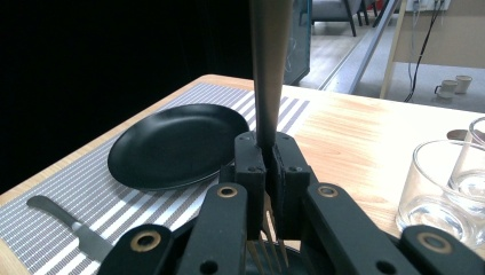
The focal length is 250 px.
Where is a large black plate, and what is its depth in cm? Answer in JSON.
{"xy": [172, 150], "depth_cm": 39.1}
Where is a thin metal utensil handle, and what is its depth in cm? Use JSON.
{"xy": [278, 16], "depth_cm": 5.0}
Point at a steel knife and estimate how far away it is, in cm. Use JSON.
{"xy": [95, 246], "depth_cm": 27.0}
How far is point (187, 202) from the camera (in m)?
0.310
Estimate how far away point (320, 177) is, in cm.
32.0
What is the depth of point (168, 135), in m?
0.422
